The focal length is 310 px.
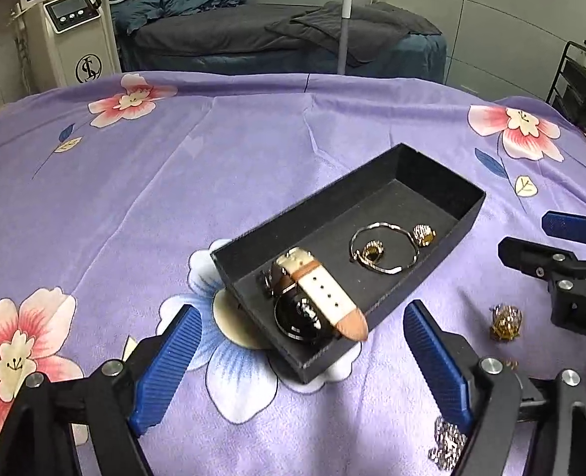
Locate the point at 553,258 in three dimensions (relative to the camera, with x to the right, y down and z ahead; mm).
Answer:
(129, 12, 110)

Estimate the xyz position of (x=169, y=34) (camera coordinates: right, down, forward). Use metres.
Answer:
(-0.563, -0.897, 1.056)

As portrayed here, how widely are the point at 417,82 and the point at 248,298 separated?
1.359ft

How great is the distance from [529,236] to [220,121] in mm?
379

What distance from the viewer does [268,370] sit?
17.8cm

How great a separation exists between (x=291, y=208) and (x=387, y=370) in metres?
0.126

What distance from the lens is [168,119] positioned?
0.388 meters

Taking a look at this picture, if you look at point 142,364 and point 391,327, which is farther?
point 391,327

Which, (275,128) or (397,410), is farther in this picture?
(275,128)

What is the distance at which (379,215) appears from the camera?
0.852ft

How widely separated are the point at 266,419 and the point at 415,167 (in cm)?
23.9

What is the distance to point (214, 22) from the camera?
0.977m

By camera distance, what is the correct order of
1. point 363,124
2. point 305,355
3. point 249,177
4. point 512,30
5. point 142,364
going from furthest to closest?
point 512,30, point 363,124, point 249,177, point 305,355, point 142,364

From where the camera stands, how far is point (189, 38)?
0.993 m

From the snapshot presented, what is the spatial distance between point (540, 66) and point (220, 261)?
1.402 m

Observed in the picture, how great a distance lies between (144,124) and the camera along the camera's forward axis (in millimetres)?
386

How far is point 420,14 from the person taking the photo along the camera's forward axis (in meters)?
1.000

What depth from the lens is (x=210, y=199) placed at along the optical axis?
0.282 meters

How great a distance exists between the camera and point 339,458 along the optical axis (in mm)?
137

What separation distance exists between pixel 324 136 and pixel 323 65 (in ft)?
1.794

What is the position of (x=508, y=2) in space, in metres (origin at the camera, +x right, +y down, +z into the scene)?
(0.856, -0.931, 0.704)

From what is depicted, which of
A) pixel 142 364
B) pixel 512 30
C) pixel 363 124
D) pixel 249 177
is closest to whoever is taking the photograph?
pixel 142 364

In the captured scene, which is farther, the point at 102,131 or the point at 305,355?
the point at 102,131
